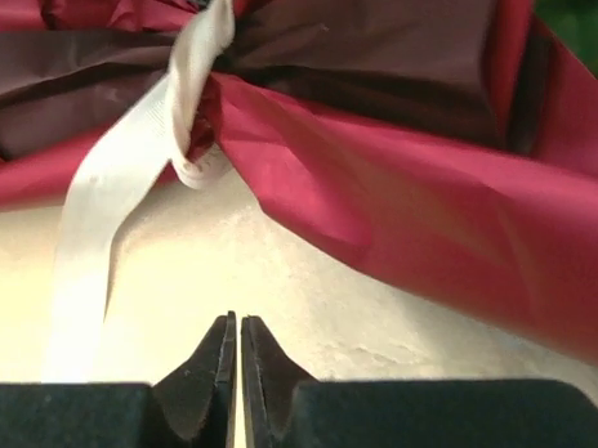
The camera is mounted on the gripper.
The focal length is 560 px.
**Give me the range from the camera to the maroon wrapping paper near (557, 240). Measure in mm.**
107 millimeters.

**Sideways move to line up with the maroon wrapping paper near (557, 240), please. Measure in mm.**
62 millimeters right.

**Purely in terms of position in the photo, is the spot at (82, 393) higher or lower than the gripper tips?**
Lower.

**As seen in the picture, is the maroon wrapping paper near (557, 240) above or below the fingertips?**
Above.

